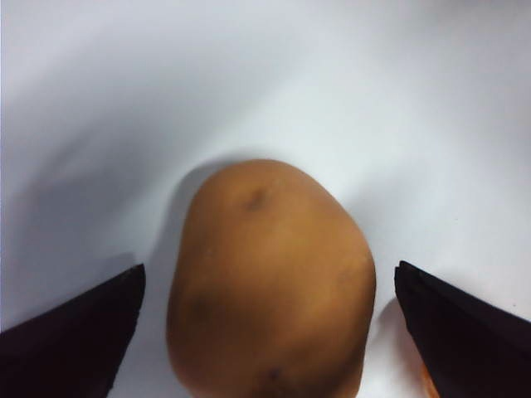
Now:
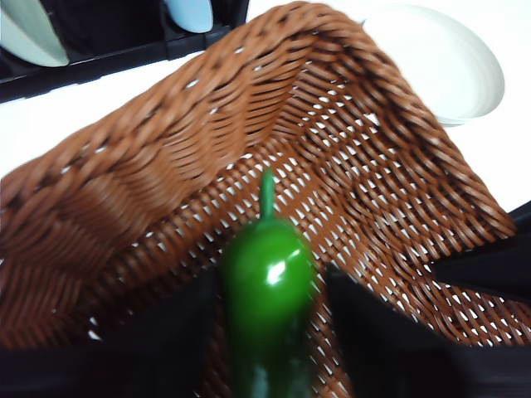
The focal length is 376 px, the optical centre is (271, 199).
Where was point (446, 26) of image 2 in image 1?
out of view
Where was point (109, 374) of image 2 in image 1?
on the gripper
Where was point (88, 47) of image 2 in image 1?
out of view
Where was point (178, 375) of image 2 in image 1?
on the gripper
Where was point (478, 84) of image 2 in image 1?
out of view
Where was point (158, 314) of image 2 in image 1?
on the gripper
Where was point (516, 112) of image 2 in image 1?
out of view
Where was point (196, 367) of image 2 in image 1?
on the gripper
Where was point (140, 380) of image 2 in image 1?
on the gripper
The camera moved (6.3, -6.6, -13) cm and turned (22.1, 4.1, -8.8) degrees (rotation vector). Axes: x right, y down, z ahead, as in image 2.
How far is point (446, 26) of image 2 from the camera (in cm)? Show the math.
In image 1: out of view, so can't triangulate
Estimated depth ≈ 56.2 cm
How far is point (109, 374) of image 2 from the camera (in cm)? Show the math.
In image 1: it moves with the camera, so can't triangulate
Estimated depth ≈ 6.2 cm
